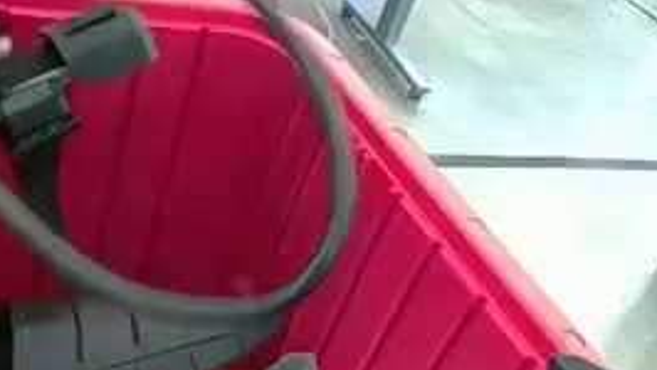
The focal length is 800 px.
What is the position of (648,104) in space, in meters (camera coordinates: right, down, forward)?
(1.502, -0.373, 3.731)

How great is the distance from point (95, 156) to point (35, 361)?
11.8cm

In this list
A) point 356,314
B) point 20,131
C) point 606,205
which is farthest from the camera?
point 606,205

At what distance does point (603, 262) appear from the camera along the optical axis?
98.09 inches

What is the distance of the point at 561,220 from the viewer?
2.621 m

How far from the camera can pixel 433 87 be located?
310.5 centimetres

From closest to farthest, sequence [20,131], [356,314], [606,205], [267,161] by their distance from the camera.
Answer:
[20,131] → [356,314] → [267,161] → [606,205]

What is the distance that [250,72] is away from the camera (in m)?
0.428

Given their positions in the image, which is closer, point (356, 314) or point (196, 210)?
point (356, 314)

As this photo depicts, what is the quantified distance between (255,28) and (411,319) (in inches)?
7.06

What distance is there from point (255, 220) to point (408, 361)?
0.494 feet

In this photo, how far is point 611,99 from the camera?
3634 millimetres

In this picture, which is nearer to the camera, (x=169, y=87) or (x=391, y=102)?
(x=169, y=87)

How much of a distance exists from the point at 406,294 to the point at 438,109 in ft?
8.769

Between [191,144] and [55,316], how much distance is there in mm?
125

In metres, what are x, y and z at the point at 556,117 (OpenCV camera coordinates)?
(0.937, -0.274, 3.271)

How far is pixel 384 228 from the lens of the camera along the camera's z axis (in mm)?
352

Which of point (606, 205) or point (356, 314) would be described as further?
point (606, 205)

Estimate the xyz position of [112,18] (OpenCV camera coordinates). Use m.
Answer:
(-0.080, -0.061, 0.304)

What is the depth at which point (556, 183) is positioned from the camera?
2.817 meters

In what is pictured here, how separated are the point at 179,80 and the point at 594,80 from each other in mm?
3618

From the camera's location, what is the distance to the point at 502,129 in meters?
3.002

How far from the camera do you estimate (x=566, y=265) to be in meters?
2.422
